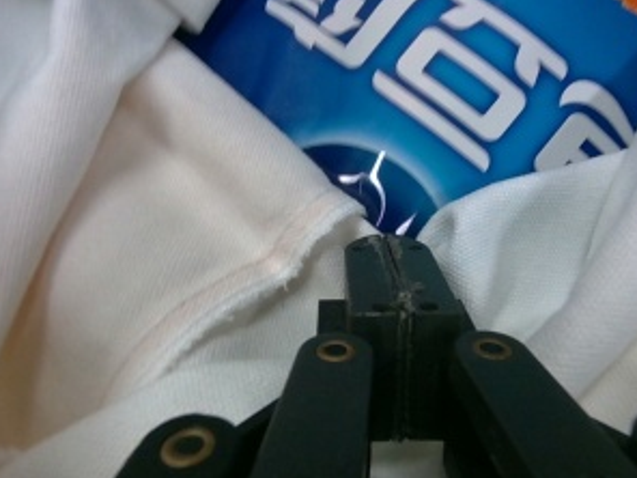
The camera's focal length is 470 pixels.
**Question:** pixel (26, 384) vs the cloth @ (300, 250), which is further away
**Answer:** pixel (26, 384)

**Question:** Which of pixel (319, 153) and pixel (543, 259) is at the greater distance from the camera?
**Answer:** pixel (319, 153)

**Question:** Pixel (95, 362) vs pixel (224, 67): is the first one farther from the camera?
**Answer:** nope

